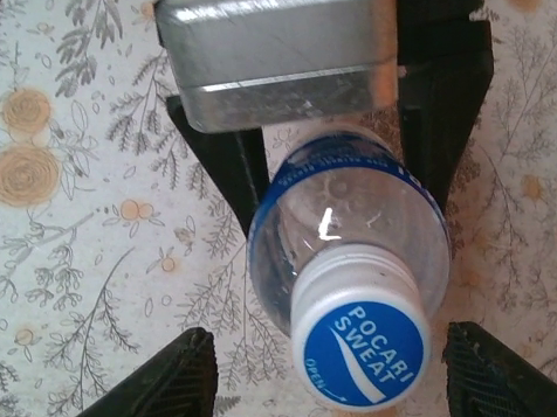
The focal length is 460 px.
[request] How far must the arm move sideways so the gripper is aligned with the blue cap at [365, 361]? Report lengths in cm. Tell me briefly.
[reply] 0.7 centimeters to the right.
